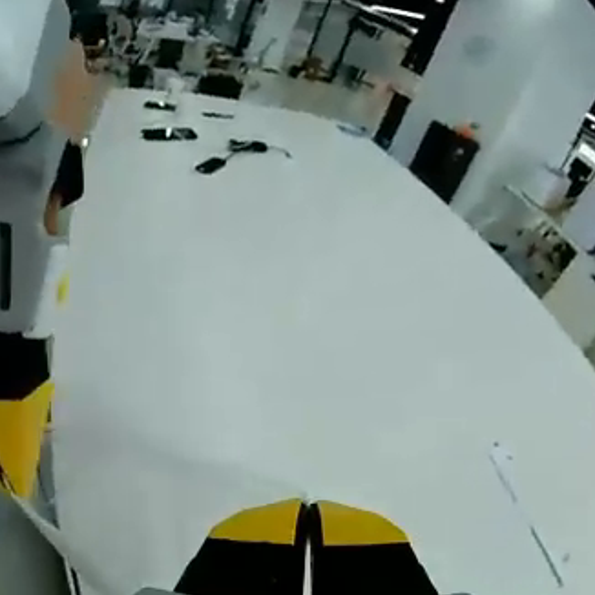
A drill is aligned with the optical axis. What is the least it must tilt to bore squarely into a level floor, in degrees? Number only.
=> 52
